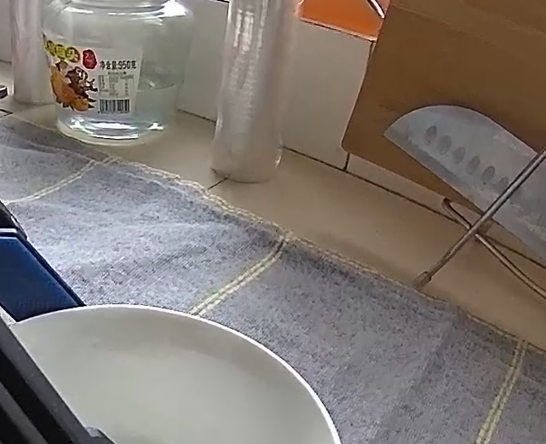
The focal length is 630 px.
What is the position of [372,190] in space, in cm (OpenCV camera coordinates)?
(7.7, -2.6, 48.4)

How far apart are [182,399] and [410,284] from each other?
0.786ft

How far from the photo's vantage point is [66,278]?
0.311 meters

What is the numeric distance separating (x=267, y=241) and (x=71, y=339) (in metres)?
0.224

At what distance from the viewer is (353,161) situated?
50.0 cm

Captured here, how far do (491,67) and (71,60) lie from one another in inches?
11.25

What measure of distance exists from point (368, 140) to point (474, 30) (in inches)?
3.83

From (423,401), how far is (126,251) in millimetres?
174

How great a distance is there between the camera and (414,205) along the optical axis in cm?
47.6

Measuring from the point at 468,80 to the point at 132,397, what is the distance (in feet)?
0.923

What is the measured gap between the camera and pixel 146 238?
13.97 inches

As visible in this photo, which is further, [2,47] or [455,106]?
[2,47]

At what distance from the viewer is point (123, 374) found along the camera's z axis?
0.165m

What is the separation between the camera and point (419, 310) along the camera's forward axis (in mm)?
351

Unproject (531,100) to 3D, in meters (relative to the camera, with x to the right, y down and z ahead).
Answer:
(0.150, -0.076, 0.342)

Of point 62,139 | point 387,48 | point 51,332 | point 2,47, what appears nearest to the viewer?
point 51,332

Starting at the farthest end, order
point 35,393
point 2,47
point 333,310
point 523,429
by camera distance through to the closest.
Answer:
1. point 2,47
2. point 333,310
3. point 523,429
4. point 35,393

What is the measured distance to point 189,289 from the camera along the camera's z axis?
0.333m

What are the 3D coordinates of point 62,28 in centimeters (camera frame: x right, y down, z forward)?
(-14.6, -15.0, 43.9)

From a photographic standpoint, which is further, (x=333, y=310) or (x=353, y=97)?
(x=353, y=97)

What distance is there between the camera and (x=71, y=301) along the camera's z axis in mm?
168

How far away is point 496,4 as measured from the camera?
0.346 m

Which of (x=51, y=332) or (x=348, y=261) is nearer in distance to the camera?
(x=51, y=332)
